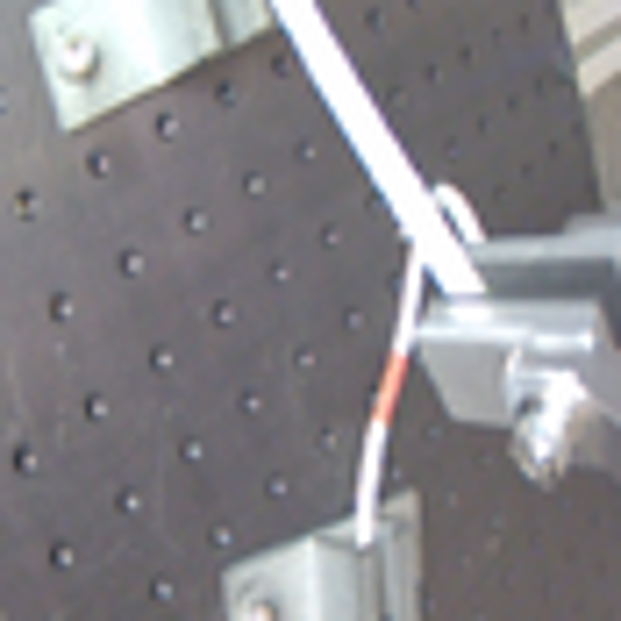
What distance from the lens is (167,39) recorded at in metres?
0.224

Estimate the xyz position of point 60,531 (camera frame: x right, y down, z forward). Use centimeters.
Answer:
(-7.5, 5.0, 21.6)

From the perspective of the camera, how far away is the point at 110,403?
8.89 inches

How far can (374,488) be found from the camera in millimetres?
288

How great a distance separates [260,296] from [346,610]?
87 mm

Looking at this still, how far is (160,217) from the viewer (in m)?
0.237

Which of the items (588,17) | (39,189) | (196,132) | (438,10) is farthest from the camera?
(588,17)

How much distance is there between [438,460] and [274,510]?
3.18 inches

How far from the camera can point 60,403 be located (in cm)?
21.7

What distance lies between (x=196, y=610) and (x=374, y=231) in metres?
0.125

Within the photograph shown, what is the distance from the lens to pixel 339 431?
27.8cm

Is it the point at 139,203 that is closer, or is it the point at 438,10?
the point at 139,203

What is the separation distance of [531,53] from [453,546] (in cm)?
17.9

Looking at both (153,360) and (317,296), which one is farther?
(317,296)

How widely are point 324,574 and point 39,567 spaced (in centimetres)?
10.1

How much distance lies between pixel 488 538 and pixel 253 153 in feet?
0.551

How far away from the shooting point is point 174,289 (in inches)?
9.44

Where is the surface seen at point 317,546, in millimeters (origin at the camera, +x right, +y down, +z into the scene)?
(3, 63, 267)

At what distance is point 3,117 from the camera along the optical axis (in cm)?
20.6

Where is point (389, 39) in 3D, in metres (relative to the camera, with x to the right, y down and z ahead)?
(0.031, -0.081, 0.295)

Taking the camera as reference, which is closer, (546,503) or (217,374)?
(217,374)

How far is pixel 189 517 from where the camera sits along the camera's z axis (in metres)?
0.242

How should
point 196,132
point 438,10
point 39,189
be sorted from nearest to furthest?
point 39,189
point 196,132
point 438,10
